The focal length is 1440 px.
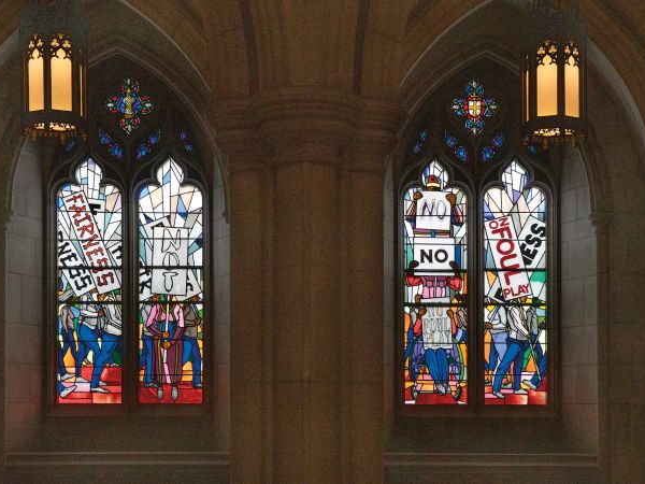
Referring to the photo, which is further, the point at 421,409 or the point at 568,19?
the point at 421,409

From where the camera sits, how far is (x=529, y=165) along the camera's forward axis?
57.7 feet

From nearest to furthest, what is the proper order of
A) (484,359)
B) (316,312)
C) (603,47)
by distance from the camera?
(316,312)
(603,47)
(484,359)

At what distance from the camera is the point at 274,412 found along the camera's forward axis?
34.9ft

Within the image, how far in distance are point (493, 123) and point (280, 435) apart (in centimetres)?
807

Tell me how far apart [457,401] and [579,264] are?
218cm

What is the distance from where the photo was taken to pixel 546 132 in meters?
10.9

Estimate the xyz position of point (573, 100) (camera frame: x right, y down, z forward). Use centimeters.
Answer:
(187, -105, 1076)

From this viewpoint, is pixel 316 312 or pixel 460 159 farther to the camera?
pixel 460 159

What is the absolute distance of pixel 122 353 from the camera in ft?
56.5

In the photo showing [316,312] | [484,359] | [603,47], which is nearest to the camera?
[316,312]

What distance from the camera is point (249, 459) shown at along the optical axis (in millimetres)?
10675

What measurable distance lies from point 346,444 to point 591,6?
6050 millimetres

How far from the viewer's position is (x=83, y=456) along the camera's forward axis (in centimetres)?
1601

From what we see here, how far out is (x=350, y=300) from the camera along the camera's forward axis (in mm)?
10710

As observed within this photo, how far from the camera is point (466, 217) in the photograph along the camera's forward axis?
57.5 feet

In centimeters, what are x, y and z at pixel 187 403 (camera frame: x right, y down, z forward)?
(-160, 192, 1710)

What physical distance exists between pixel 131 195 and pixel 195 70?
6.25ft

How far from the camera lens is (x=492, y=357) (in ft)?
56.6

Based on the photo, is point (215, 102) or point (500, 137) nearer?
point (215, 102)

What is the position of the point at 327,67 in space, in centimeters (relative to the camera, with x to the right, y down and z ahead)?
(4, -129, 1065)

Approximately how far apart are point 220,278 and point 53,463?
2.93 m

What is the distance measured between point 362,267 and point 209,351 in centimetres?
668
